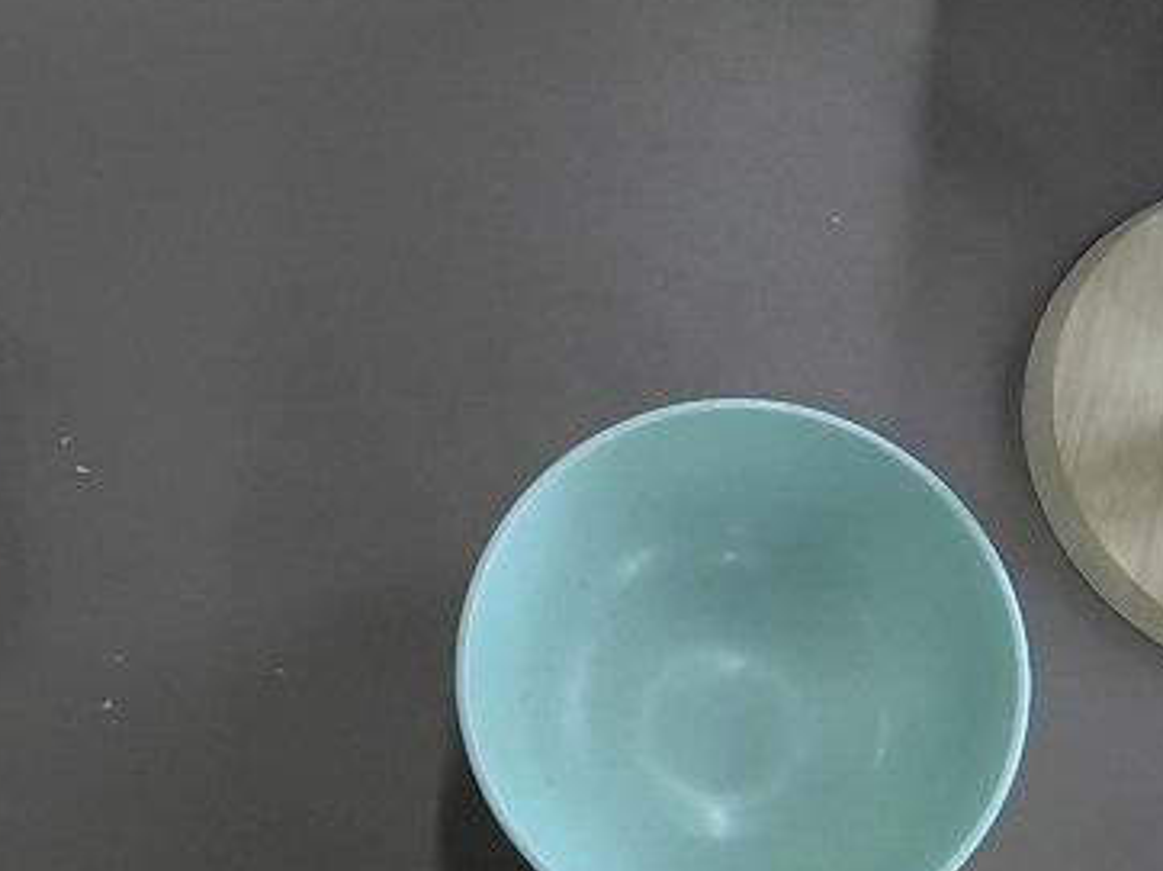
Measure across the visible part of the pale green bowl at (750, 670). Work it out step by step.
Actual span ≈ 13.3 cm
Edges: (457, 679), (1026, 679)
Span in the image = 1026 − 457 = 569 px
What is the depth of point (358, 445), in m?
0.420
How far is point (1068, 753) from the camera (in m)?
0.403
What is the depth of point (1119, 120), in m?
0.449
